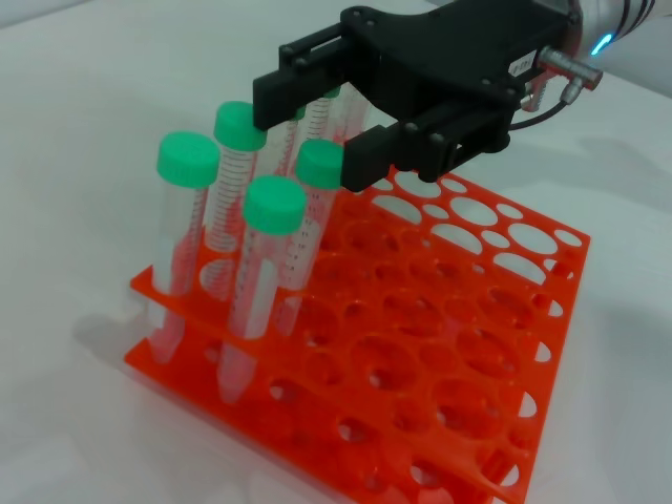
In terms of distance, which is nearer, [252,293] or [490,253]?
[252,293]

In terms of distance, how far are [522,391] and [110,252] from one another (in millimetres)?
212

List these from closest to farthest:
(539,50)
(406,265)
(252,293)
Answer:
(252,293) < (539,50) < (406,265)

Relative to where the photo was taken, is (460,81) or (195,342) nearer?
(460,81)

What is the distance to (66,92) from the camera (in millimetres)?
438

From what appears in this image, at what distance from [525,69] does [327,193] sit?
0.10 m

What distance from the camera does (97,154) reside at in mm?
394

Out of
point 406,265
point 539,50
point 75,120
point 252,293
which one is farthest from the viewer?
point 75,120

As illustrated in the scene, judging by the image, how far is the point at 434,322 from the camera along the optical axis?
283mm

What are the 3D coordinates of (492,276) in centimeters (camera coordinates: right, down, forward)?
(8.5, 1.1, 33.2)

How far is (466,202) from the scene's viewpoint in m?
0.46

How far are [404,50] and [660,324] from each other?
28.1 cm

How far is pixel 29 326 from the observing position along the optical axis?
11.18 inches

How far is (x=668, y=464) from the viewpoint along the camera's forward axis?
0.32 meters

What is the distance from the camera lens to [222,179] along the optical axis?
25.5 centimetres

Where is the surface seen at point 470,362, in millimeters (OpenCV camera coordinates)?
(62, 48, 282)

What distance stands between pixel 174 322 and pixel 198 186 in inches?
2.70

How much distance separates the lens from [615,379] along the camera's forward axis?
1.193ft

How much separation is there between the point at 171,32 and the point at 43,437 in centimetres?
41.0

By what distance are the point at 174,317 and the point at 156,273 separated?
2.1 centimetres

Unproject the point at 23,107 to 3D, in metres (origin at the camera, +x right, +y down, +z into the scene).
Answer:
(-0.194, -0.094, 0.411)

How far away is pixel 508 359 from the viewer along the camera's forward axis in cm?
28.4

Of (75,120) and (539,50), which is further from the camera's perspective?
(75,120)
